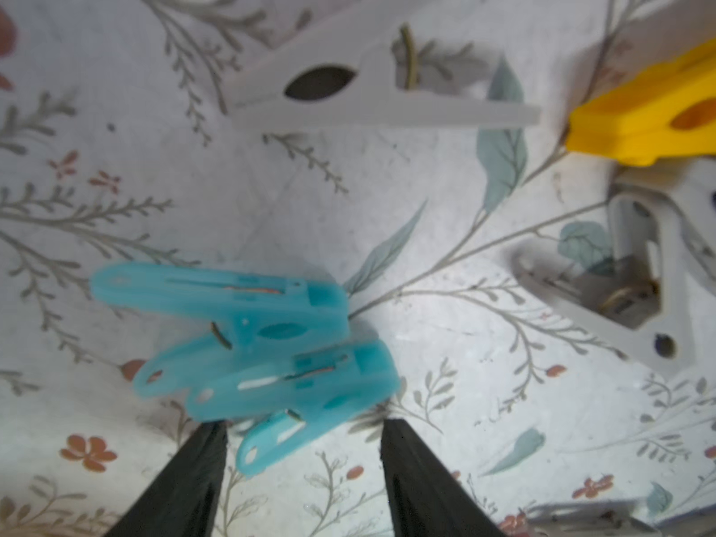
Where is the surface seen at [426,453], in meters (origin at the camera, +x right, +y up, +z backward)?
(0.016, -0.043, -0.078)

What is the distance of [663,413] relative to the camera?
0.138 meters

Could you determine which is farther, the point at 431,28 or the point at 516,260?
the point at 516,260

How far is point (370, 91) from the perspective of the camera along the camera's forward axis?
0.062m

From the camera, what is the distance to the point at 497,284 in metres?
0.095

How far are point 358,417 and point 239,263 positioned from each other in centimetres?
6.6

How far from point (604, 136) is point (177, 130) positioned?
9.0 centimetres

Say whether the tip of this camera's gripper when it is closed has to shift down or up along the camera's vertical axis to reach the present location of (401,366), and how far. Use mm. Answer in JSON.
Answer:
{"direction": "up", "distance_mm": 20}

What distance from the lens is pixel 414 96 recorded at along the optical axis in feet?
0.213

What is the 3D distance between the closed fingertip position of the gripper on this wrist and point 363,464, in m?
0.035

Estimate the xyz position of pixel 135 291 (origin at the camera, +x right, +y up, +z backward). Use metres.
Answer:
(-0.053, -0.005, -0.064)

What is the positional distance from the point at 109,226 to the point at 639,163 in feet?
0.390

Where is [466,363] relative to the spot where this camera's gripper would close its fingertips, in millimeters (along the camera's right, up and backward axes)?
(50, 20, -11)

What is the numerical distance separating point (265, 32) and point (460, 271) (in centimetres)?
7.2

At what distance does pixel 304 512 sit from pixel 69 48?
157 millimetres

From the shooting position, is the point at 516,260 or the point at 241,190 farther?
the point at 516,260

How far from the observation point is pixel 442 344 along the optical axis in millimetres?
100

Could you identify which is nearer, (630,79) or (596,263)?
(630,79)

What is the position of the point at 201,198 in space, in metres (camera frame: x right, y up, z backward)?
(-0.037, 0.016, -0.066)

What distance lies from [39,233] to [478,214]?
109 mm

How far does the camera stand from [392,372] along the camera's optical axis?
0.083m

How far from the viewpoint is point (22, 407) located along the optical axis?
77 mm

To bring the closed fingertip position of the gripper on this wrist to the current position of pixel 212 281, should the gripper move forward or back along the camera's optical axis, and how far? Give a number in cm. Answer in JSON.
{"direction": "back", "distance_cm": 2.8}

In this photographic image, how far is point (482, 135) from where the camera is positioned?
7.5 centimetres

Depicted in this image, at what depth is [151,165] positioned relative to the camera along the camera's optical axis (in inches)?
2.40
